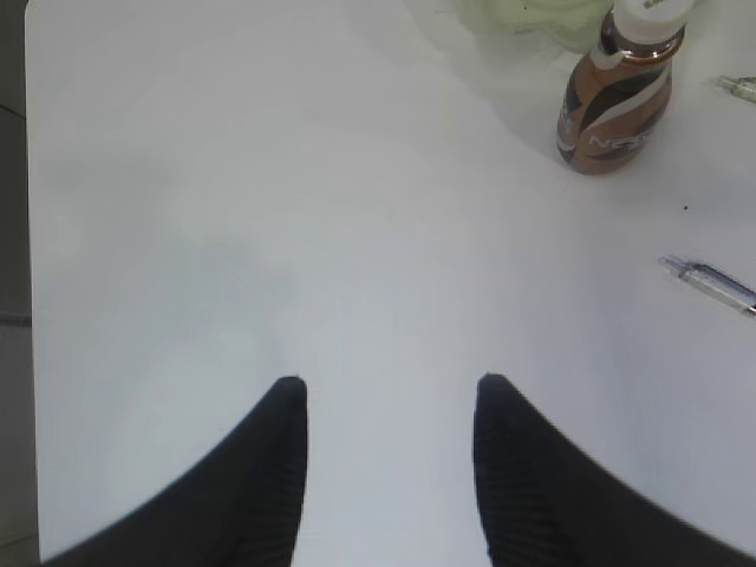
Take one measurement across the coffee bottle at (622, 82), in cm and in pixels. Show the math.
True span ≈ 5.3 cm
Edge pixels: (573, 69), (670, 95)
Span in pixels = √((670 − 573)² + (95 − 69)²) = 100 px
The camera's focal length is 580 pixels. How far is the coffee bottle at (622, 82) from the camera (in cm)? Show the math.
Distance = focal length × true span ÷ span in pixels = 580 × 5.3 ÷ 100 = 30.7 cm
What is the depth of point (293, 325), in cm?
43.0
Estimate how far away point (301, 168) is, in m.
0.453
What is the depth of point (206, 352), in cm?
44.0
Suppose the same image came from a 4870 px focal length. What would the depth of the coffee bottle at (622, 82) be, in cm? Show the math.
Distance = focal length × true span ÷ span in pixels = 4870 × 5.3 ÷ 100 = 258.1 cm
